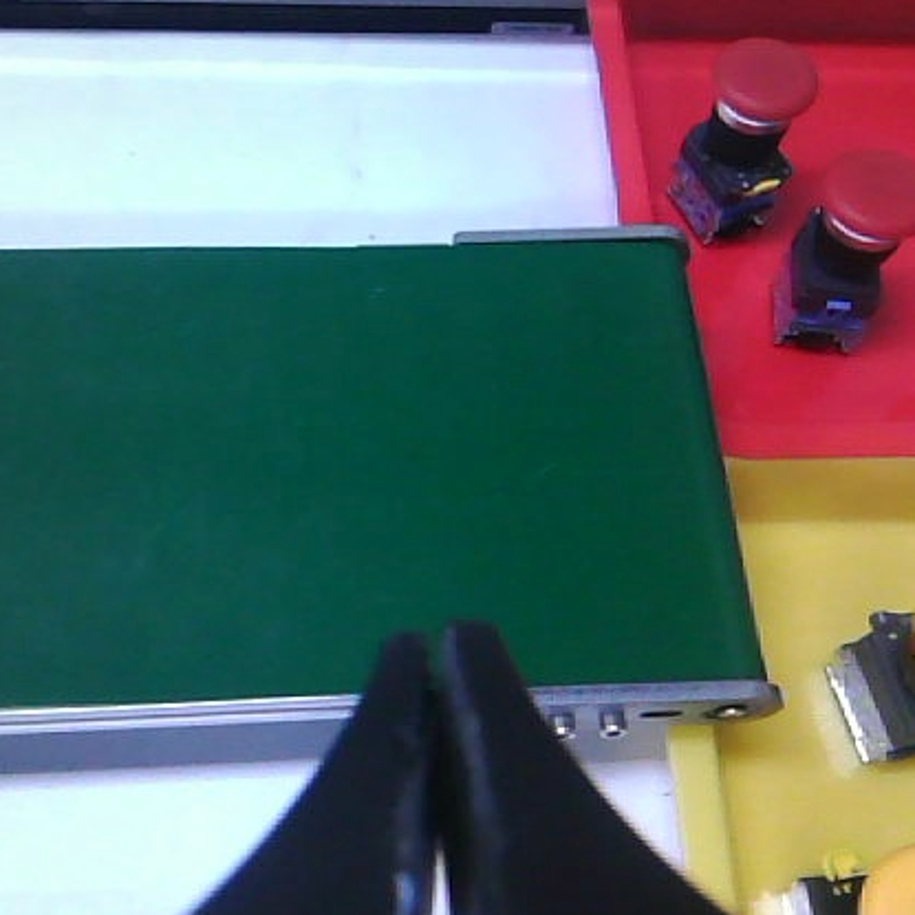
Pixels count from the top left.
With the camera's leftward direction counted as positive, is the sideways correction the gripper needs to line up with the red button @ <763, 78> negative or positive?

Negative.

Which border of the image, left or right, is farther from the yellow tray @ <847, 536>?

Left.

If this photo were rotated 180 degrees, which side would the red button @ <763, 78> be on, right or left?

Left.

